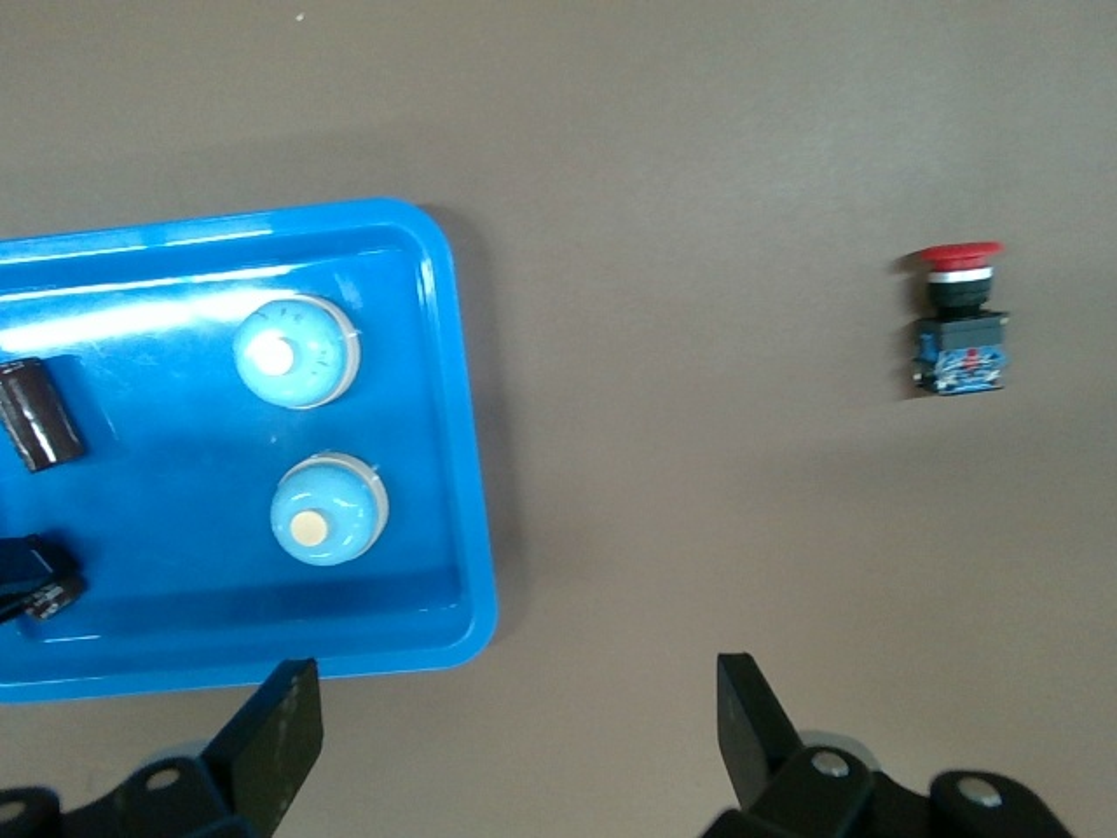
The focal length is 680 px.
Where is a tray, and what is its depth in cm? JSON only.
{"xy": [196, 601], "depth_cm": 41.7}
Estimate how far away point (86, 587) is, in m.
0.416
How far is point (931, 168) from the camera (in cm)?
36.3
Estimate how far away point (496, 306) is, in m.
0.383
